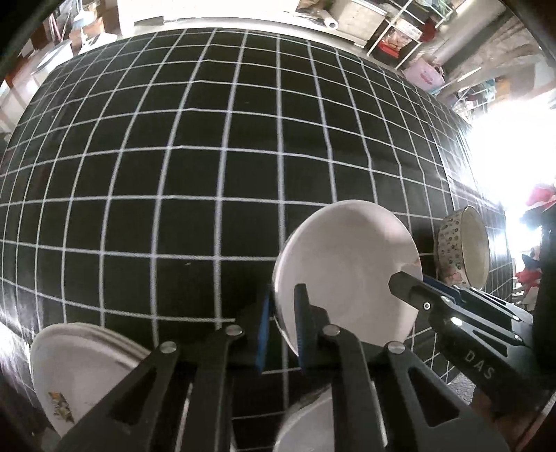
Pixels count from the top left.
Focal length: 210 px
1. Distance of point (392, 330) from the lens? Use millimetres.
It's roughly 136 mm from the lens.
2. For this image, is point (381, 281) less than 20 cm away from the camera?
yes
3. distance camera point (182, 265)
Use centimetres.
I'd estimate 15.1 cm.
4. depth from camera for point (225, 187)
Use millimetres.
172 mm or so.
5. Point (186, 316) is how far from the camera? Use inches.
Around 5.7 in.
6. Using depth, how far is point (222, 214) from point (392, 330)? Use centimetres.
approx 16.4 cm
